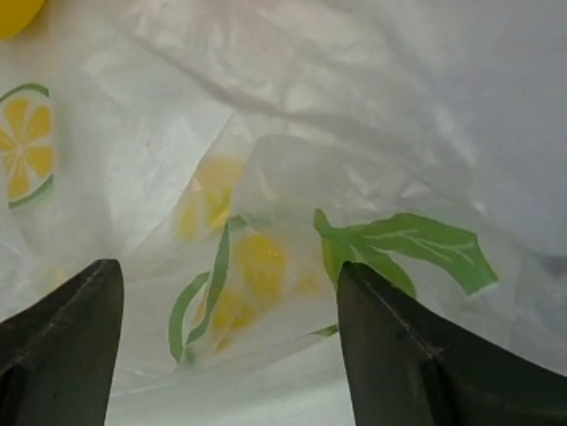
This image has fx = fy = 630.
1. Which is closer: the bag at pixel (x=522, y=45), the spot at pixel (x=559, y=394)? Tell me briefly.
The closer one is the spot at pixel (x=559, y=394).
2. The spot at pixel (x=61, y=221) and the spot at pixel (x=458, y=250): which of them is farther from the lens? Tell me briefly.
Looks like the spot at pixel (x=61, y=221).
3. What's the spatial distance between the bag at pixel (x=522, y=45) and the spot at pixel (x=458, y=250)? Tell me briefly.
Estimated: 2.6 in.
